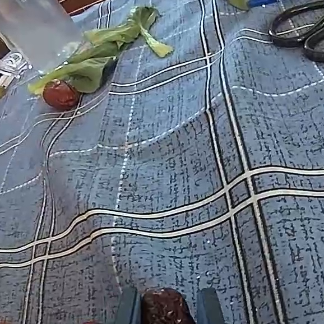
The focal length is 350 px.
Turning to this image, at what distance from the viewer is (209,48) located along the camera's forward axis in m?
0.294

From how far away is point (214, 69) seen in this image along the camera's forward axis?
260 mm

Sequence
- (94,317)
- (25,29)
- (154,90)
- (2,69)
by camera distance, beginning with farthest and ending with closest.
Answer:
(2,69) → (25,29) → (154,90) → (94,317)

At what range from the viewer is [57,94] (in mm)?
333

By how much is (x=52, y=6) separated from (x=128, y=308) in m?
0.374

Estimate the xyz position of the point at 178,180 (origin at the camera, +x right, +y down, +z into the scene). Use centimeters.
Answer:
(1.0, 1.1, 20.8)

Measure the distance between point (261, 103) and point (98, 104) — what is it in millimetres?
159

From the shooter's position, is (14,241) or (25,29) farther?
(25,29)

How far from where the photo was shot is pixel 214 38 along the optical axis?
302 mm

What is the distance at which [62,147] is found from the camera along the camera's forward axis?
271 millimetres

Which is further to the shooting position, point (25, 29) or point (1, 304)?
point (25, 29)

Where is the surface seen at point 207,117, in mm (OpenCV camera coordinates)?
(29, -28, 219)

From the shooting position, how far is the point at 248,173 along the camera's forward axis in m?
0.171

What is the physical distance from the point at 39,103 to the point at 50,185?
171mm

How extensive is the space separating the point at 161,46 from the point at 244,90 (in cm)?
14.5

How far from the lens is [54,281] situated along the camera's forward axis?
0.202m

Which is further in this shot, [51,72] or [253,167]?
[51,72]

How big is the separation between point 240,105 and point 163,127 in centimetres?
6.5

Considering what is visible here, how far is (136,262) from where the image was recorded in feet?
0.546

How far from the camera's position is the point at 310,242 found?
13.9 cm

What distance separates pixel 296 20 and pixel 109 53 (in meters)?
0.199

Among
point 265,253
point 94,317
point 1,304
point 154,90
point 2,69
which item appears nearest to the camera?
point 265,253

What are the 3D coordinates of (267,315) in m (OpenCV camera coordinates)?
(0.045, 0.063, 0.129)
